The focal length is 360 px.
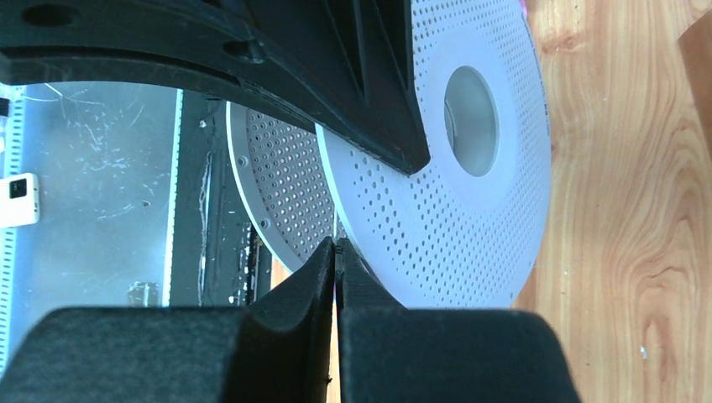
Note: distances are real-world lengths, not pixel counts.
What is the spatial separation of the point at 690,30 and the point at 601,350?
258 mm

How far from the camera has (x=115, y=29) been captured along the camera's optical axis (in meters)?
0.063

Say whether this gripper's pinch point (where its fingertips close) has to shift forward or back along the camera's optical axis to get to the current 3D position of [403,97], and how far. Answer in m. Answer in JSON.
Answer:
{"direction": "back", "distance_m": 0.023}

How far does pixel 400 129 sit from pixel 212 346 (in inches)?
4.07

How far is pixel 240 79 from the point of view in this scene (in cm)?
9.4

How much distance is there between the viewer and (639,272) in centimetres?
29.0

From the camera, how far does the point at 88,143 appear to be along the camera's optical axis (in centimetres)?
53.6

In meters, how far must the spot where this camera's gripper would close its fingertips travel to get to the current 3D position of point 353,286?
0.057

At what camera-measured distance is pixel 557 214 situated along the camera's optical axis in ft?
1.025

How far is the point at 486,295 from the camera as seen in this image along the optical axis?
17.6cm

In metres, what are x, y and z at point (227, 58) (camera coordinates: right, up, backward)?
(-0.028, 0.031, -0.080)

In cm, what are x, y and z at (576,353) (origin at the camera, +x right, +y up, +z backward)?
(19.0, -13.1, -30.4)

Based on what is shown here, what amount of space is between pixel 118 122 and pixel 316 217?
47.2cm

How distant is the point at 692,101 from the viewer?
11.05 inches

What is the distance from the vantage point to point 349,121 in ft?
0.347

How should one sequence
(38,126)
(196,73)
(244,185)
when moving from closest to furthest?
(196,73) < (244,185) < (38,126)

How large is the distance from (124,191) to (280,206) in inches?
17.32

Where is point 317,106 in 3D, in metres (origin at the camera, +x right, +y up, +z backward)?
(-0.010, 0.026, -0.100)

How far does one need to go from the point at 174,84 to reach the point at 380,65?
62mm

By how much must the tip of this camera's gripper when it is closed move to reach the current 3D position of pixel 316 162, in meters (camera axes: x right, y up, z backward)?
(-0.013, 0.039, -0.038)

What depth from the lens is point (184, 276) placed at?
459 mm

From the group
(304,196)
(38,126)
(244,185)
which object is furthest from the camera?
(38,126)

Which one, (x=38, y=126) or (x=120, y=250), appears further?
(x=38, y=126)

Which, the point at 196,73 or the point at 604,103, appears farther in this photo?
the point at 604,103

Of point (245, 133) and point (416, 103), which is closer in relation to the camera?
point (416, 103)

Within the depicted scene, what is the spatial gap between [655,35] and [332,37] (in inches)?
12.83

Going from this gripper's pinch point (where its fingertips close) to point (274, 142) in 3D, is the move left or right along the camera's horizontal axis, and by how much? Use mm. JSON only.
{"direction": "left", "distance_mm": 31}
